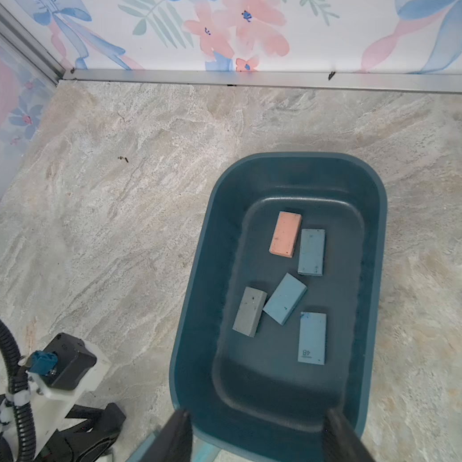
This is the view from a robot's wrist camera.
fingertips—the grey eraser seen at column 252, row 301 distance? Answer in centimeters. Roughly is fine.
21
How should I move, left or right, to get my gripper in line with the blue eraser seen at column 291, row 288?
right
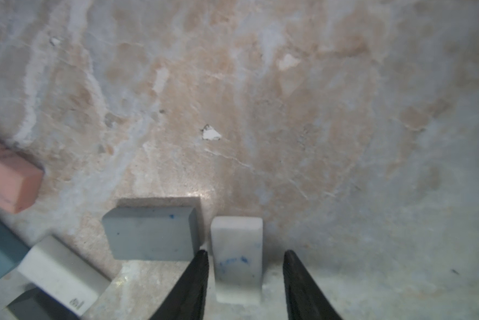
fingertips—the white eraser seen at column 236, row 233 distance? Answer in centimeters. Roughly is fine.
2
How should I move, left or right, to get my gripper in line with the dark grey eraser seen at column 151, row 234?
left
